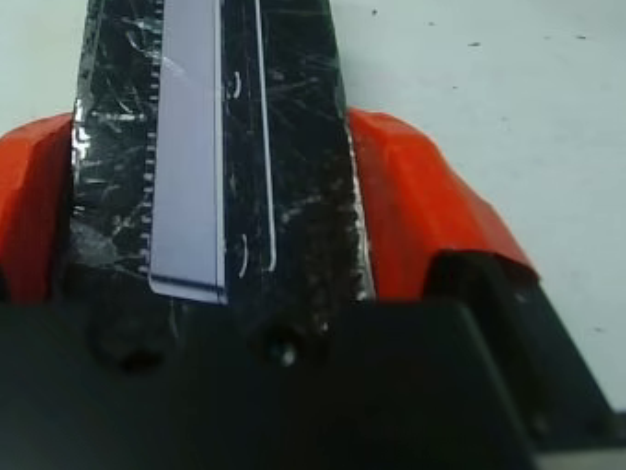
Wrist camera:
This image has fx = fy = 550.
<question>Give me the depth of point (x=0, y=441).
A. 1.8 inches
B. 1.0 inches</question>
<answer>A</answer>
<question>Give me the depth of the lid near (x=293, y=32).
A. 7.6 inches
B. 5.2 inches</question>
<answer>B</answer>
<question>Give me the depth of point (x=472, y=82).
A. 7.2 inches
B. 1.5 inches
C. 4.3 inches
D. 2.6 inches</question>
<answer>A</answer>
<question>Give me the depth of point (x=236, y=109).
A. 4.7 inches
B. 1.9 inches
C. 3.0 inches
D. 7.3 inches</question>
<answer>A</answer>
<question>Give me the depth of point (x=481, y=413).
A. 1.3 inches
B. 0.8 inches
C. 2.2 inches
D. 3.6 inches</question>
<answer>C</answer>
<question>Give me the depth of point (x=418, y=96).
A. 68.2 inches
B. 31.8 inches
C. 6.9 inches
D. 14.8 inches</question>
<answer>C</answer>
